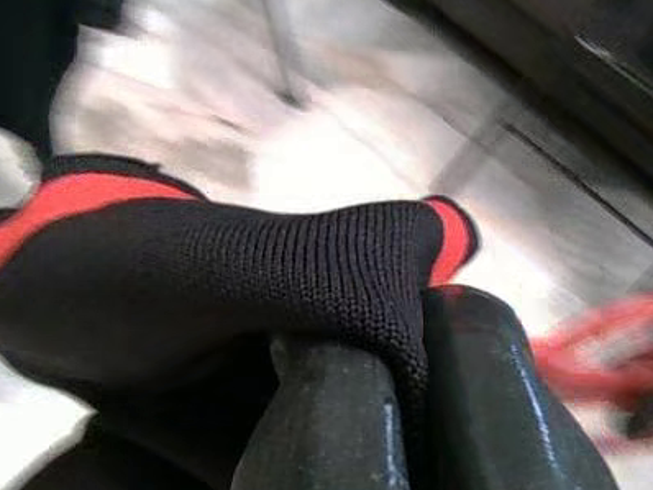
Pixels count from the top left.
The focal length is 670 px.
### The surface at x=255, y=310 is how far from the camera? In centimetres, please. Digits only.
7.7

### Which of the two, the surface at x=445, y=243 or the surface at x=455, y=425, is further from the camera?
surface at x=445, y=243

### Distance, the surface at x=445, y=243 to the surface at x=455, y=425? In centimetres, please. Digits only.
2.8

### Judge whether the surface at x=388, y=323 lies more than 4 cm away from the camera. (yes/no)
Yes

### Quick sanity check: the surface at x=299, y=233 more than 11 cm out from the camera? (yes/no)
No

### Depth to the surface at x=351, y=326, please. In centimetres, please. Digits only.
6.7

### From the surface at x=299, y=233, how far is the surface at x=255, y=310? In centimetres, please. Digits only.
1.1

